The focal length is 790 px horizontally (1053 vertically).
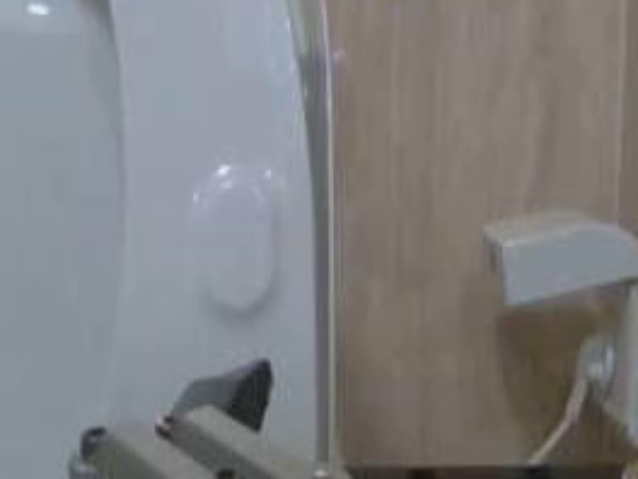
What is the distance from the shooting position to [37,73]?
0.420 m

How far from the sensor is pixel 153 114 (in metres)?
0.336

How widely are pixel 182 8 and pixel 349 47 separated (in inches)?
13.83

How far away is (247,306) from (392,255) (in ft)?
1.208

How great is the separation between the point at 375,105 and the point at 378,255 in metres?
0.097

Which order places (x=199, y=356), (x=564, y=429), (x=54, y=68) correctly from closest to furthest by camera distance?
(x=199, y=356) < (x=54, y=68) < (x=564, y=429)

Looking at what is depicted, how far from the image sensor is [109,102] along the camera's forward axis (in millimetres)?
420

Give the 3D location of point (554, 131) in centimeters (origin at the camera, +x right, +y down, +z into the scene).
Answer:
(21.0, -7.2, 67.5)

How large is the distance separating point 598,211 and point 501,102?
11.4cm

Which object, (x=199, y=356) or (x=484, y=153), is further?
(x=484, y=153)

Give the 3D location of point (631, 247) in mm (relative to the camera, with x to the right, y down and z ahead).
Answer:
(237, 5, 572)

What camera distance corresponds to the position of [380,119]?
0.680m

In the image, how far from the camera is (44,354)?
41.3cm

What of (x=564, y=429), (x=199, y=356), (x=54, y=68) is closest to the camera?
(x=199, y=356)

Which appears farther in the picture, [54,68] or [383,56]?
[383,56]

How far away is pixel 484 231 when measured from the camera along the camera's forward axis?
0.656 meters

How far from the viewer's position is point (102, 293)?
1.364 feet

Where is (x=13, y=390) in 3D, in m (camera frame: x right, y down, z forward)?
(-0.146, 0.053, 0.412)

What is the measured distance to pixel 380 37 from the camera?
67.9 cm

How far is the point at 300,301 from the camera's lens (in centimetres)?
32.5

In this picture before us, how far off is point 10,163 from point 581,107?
1.536 feet

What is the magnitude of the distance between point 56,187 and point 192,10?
11.9 centimetres

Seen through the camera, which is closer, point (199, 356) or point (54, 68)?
point (199, 356)
